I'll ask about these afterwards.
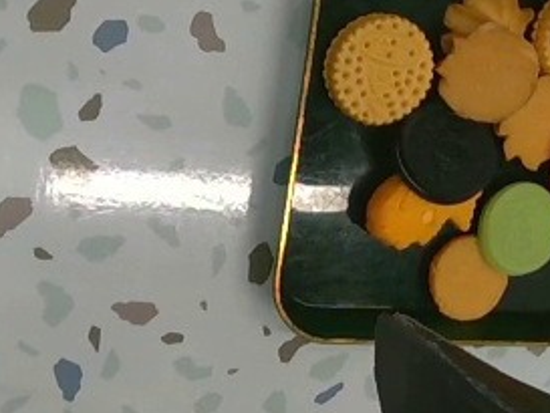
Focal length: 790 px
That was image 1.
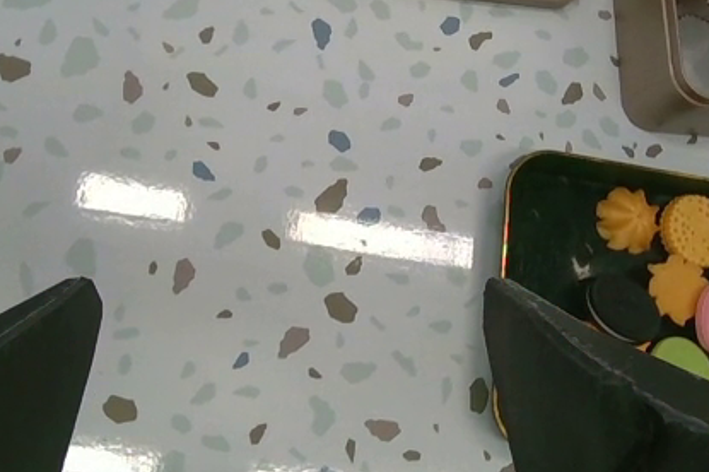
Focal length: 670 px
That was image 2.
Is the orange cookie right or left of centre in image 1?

right

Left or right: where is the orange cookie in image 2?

right

